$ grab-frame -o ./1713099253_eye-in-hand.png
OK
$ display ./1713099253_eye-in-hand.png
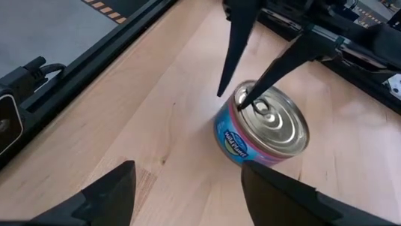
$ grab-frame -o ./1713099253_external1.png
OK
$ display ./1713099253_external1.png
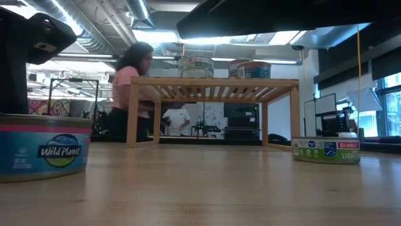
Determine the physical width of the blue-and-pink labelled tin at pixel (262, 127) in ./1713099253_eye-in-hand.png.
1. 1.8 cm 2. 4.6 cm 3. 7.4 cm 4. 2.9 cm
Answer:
3. 7.4 cm
